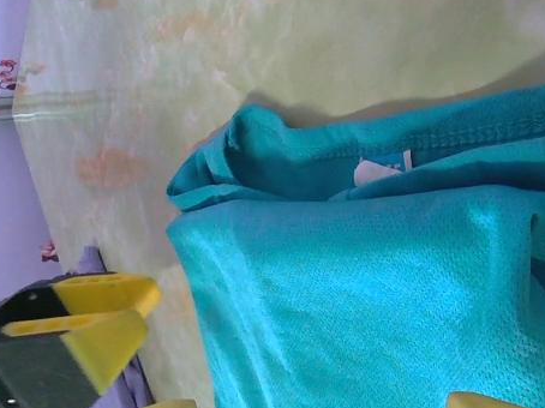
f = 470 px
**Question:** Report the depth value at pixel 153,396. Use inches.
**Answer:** Close to 18.5 inches.

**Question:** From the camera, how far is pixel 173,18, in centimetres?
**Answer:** 26.7 centimetres, roughly.

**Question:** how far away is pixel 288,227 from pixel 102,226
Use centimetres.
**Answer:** Around 34.9 centimetres, point to point.

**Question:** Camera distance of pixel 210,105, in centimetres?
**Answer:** Approximately 25.5 centimetres.

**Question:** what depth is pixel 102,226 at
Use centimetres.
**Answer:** 47.4 centimetres.

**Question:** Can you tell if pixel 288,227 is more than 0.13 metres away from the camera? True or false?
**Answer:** True

